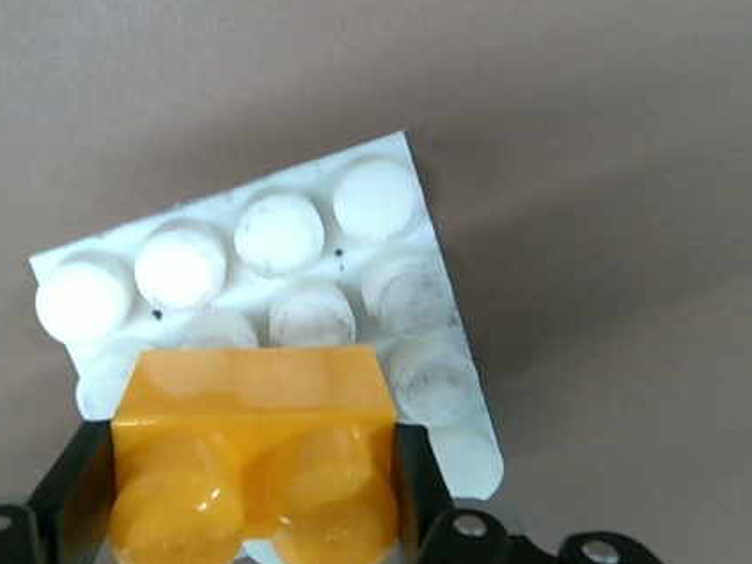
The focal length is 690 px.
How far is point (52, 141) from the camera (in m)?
0.220
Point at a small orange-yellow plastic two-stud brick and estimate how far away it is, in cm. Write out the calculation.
Pixel: (252, 444)
Edges: (116, 470), (389, 464)
Size in pixels = √((389 − 116)² + (470 − 464)²) = 273 px
True size ≈ 5.8 cm
Distance = focal length × true size ÷ size in pixels = 690 × 5.8 ÷ 273 = 14.7 cm
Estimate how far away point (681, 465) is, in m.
0.255
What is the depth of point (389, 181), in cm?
20.8
